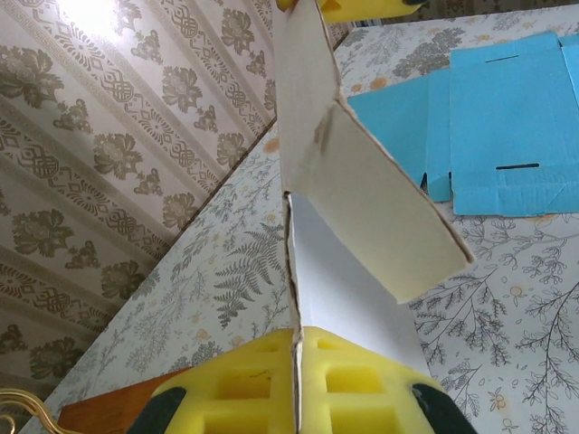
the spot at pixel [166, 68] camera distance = 51.8 cm.
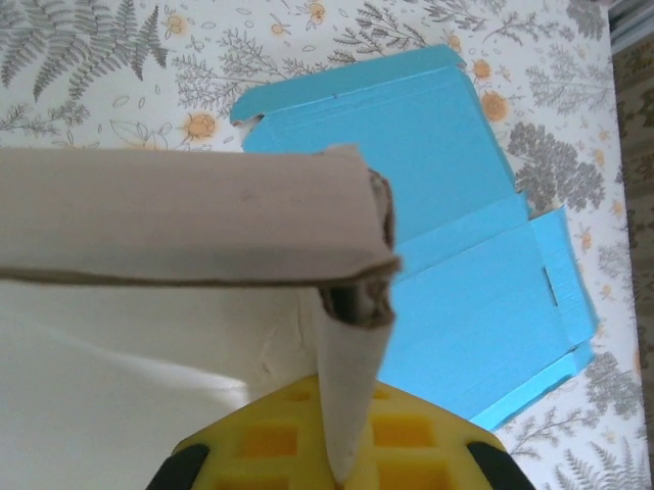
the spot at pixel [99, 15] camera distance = 28.2 cm.
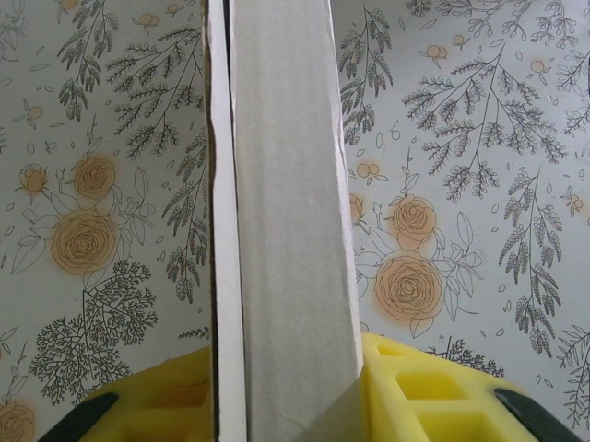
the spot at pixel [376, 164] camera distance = 22.5 cm.
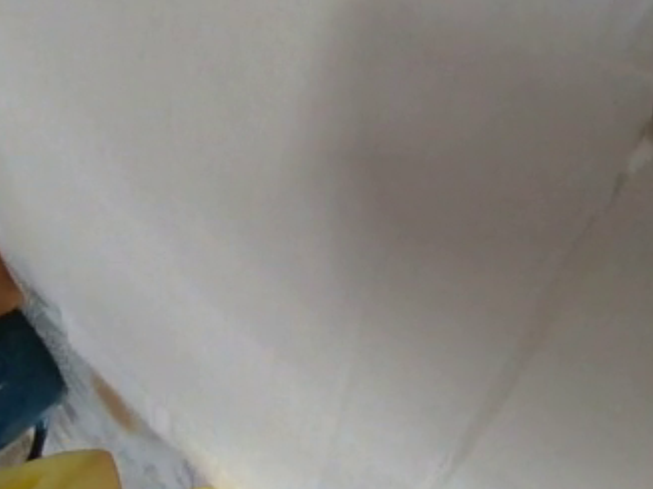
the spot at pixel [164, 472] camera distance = 42.6 cm.
